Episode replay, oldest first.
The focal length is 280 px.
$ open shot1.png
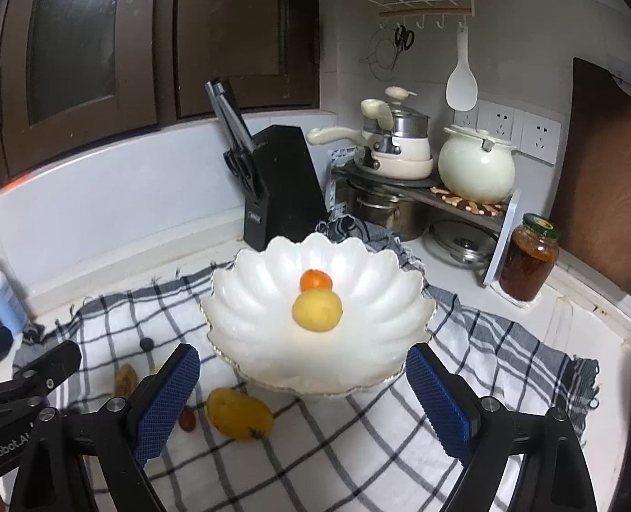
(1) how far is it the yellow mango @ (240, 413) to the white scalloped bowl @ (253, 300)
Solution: roughly 18.7 cm
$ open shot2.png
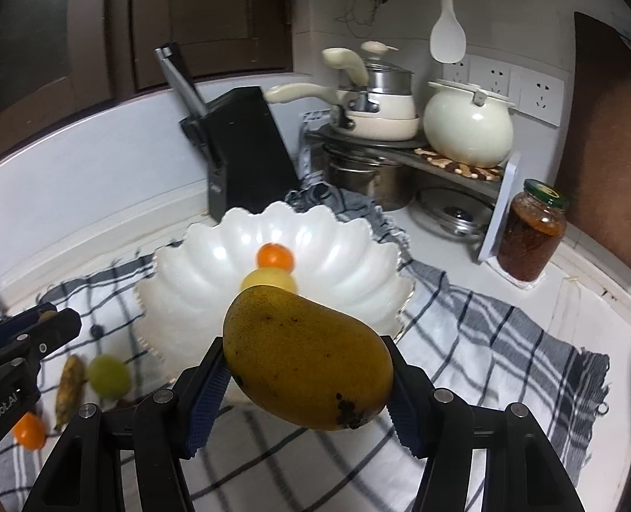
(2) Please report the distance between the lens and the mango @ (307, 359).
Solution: roughly 8.5 cm
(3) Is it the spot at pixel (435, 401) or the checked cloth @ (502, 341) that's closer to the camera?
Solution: the spot at pixel (435, 401)
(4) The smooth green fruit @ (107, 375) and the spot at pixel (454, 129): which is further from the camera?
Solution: the spot at pixel (454, 129)
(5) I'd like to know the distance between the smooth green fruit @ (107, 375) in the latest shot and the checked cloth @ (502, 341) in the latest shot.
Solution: roughly 43.2 cm
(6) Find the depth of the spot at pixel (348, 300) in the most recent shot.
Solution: roughly 32.0 cm
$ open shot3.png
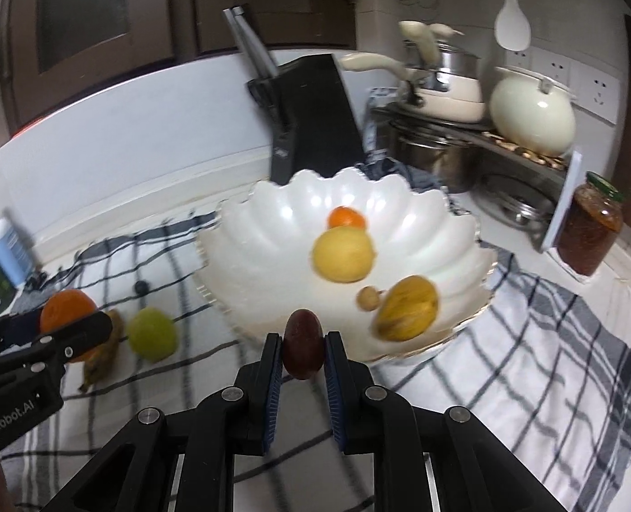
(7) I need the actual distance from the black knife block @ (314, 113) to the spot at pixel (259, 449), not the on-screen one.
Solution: roughly 41.9 cm
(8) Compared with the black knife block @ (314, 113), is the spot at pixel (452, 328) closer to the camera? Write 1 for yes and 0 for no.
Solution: 1
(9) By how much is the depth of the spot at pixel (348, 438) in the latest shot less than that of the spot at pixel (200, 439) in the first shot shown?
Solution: 16.3 cm
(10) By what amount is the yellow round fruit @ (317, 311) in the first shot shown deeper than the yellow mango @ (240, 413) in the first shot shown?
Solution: roughly 10.6 cm
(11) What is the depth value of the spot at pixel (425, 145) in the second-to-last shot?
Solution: roughly 43.9 cm
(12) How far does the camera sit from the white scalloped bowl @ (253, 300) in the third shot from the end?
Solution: roughly 39.1 cm
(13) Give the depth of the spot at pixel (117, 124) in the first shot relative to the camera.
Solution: roughly 35.7 cm
